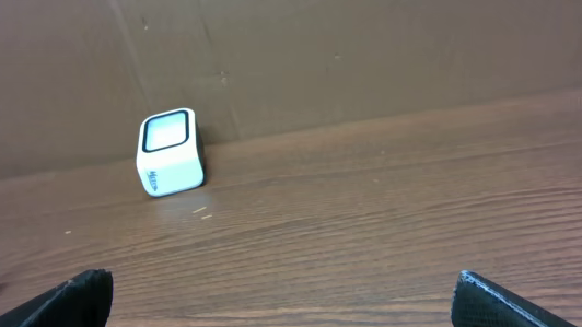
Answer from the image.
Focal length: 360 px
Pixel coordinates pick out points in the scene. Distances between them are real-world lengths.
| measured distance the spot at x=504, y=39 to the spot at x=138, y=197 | 59.8 centimetres |
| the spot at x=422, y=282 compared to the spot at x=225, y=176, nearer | the spot at x=422, y=282 |
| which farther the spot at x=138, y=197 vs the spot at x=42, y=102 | the spot at x=42, y=102 |
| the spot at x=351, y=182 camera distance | 45.0 centimetres |
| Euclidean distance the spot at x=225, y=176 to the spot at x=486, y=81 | 43.3 centimetres |
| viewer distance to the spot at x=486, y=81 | 56.5 centimetres |
